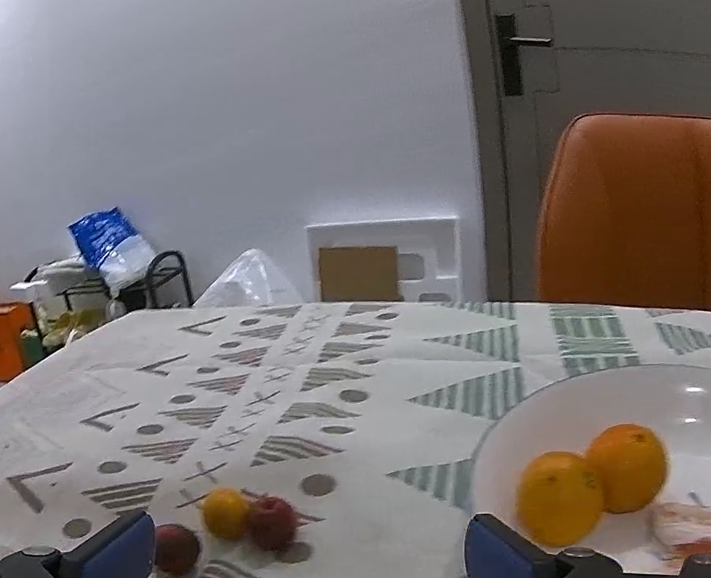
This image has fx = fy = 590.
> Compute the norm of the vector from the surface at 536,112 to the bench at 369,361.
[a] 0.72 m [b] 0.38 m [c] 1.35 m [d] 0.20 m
c
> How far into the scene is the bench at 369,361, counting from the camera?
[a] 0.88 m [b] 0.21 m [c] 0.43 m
c
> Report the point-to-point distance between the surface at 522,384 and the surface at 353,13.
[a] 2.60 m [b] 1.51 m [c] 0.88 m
b
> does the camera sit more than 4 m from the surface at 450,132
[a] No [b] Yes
a
